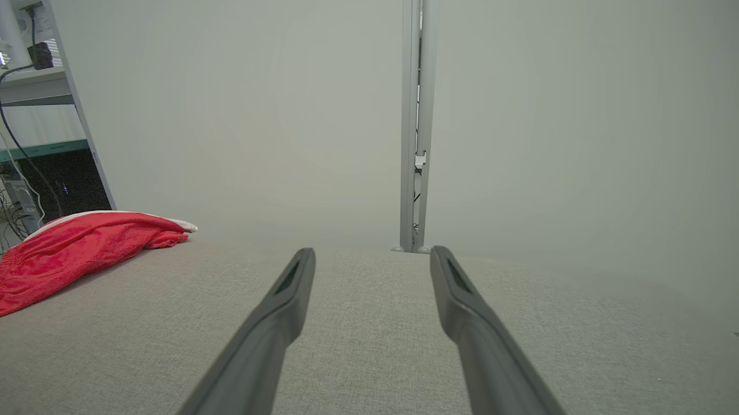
1. Could you figure out which of the surface at (174, 304) and the surface at (599, 121) is farther away?
the surface at (599, 121)
2. depth of the surface at (246, 180) relative to the surface at (268, 21), how much more
Report lengths in metres. No need to be exact.
0.15 m
3. What's the z-distance of the surface at (615, 145) from the camera? Report lengths in metres. No need to be exact.
0.58 m
4. How much distance lies between the surface at (215, 15) and the surface at (246, 180), point to point? Report lengths in metres. No need to be exact.
0.40 m
5. Work out how far the surface at (578, 85) is from the surface at (599, 121). Report lengths in metres. No need to be exact.
0.09 m
6. From this vantage point, how far off is the surface at (578, 85)? Report lengths in metres. No need to be exact.
0.56 m
7. Report the depth value at the surface at (215, 15). Report lengths in metres. No need to be exact.
0.66 m
